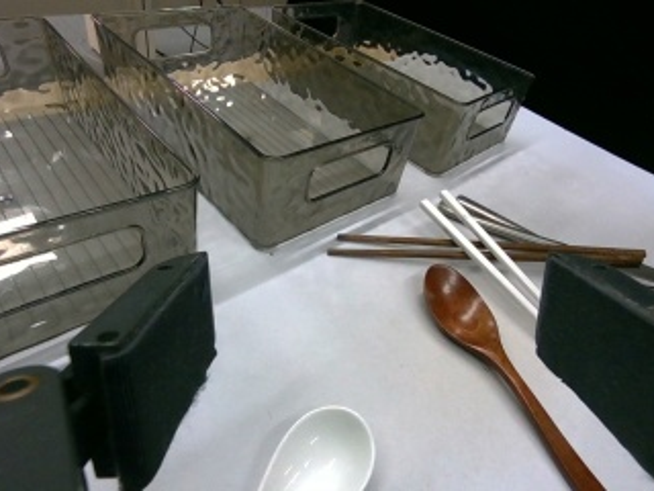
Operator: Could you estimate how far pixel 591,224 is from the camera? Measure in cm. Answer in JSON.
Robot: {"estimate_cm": 41.1}
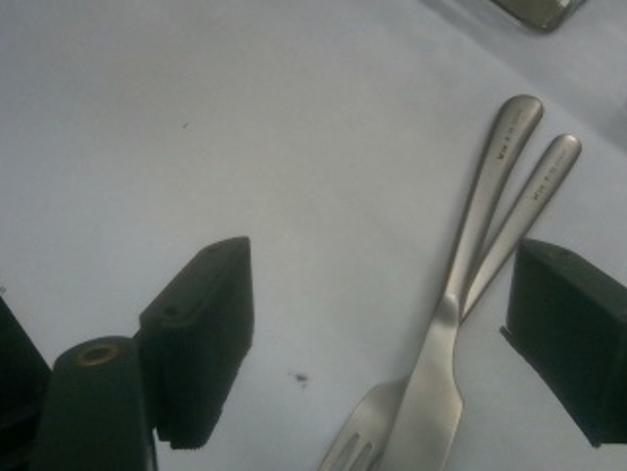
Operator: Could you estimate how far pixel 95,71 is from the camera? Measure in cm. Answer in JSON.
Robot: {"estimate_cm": 22.5}
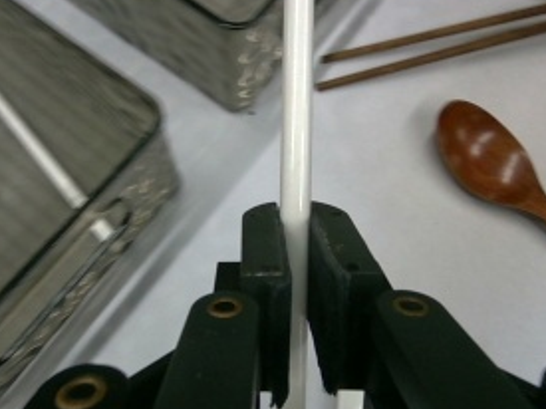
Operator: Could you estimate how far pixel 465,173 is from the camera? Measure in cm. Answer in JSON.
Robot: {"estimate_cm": 22.7}
